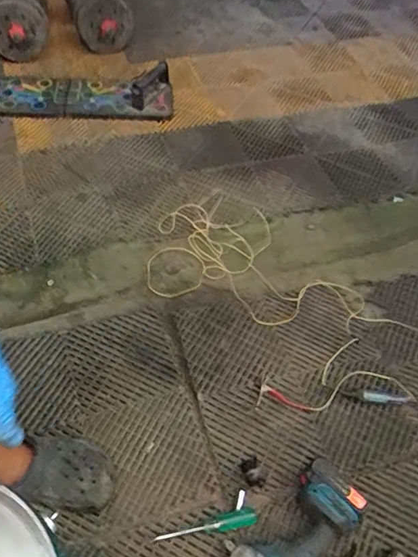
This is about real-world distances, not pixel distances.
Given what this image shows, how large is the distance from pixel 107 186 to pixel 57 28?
86.3 cm

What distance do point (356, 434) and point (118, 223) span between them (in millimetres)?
722

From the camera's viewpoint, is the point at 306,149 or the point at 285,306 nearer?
the point at 285,306

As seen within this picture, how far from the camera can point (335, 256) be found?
1.246m

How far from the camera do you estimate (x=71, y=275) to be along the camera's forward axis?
45.40 inches

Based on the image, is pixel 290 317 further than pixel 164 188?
No

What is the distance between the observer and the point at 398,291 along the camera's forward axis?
1.156 meters

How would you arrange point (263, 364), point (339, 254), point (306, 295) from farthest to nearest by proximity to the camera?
point (339, 254)
point (306, 295)
point (263, 364)

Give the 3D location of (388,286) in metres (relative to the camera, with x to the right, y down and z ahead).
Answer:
(0.416, 0.020, 1.161)

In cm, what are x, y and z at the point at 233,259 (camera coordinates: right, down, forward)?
(5.7, -4.4, 119.2)

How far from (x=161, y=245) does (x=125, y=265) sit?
0.102 m

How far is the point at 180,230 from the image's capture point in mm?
1231

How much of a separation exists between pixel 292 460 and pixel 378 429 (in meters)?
0.180

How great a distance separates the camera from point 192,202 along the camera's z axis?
50.96 inches

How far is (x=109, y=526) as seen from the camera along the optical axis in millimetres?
820

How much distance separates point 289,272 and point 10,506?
0.854 metres

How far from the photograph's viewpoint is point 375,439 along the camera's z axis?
3.051 ft

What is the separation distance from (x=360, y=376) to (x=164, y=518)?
45.7cm

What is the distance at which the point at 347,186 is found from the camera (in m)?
1.409

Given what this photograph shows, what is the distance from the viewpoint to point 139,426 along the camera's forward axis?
3.043 ft

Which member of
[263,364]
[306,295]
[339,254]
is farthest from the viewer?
[339,254]

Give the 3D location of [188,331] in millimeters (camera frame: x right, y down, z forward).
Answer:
(-44, 114, 1070)
